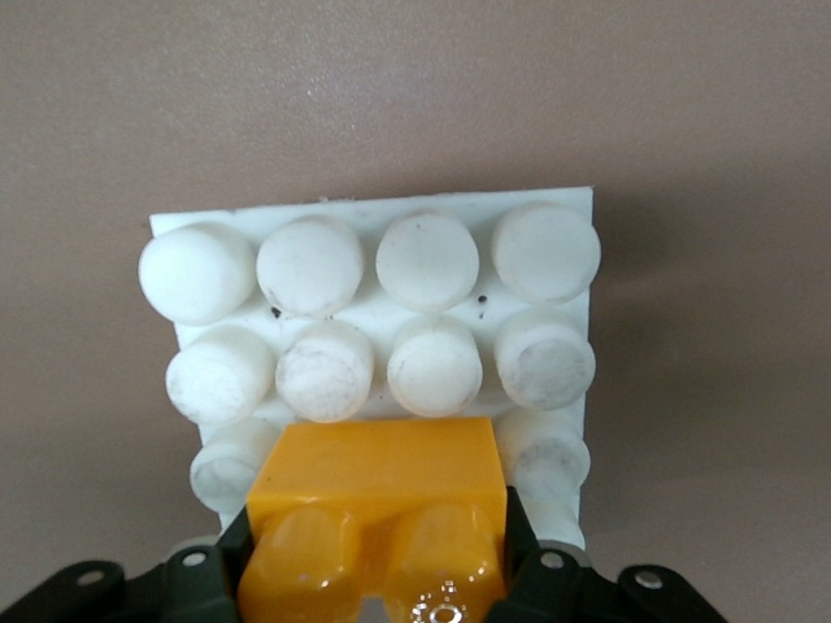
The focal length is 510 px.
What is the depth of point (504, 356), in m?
0.15
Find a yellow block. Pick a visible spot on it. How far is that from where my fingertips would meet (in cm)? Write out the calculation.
Where the fingertips would meet: at (387, 507), depth ≈ 16.4 cm
Yellow block: at (387, 509), depth ≈ 12.0 cm
Forward = object depth − fingertip depth = 12.0 − 16.4 = -4.4 cm
Right of the fingertips ≈ 0.3 cm
Down from the fingertips ≈ -1.6 cm
Distance = √(forward² + right² + down²) = √((-4.4)² + 0.3² + (-1.6)²) = 4.7 cm
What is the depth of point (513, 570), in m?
0.12
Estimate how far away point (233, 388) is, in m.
0.14
